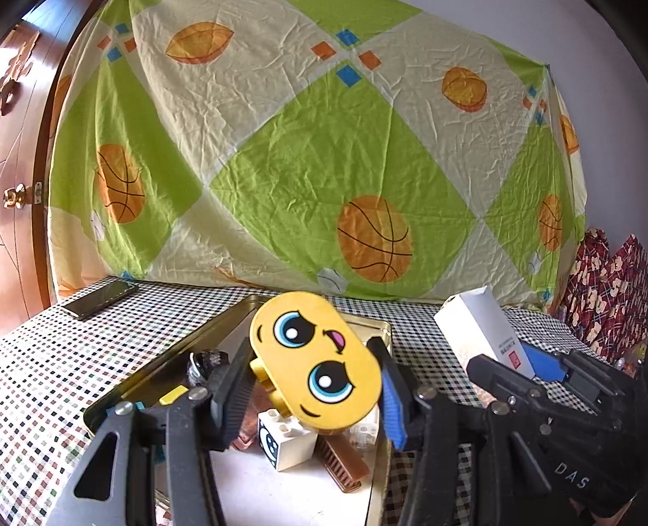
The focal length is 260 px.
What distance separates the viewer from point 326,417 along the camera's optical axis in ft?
0.255

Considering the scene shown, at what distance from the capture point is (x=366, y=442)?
15.8 centimetres

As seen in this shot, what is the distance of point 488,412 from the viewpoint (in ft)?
0.201

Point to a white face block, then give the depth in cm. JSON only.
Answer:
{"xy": [285, 443], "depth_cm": 13.6}

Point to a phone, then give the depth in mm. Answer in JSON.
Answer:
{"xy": [101, 299], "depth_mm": 326}

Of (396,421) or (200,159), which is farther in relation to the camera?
(200,159)

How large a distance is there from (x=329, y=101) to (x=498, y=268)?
0.521 m

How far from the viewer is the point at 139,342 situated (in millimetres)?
262

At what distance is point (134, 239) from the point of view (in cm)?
40.3

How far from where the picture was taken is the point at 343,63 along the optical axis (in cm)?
38.3

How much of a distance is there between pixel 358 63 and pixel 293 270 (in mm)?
430

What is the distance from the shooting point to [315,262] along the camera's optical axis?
0.481 m

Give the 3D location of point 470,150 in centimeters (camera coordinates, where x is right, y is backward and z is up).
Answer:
(31.4, -45.4, 24.3)

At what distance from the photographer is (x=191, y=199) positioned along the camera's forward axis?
42.7cm

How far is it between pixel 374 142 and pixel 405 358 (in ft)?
1.190

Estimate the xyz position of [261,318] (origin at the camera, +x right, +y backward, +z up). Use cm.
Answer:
(-2.6, -10.3, -2.3)

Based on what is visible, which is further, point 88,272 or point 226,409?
point 88,272

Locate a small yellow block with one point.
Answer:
(173, 397)

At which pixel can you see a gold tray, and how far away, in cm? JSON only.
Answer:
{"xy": [158, 378], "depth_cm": 17.8}

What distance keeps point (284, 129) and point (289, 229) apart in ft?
0.589

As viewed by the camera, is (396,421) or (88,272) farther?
(88,272)
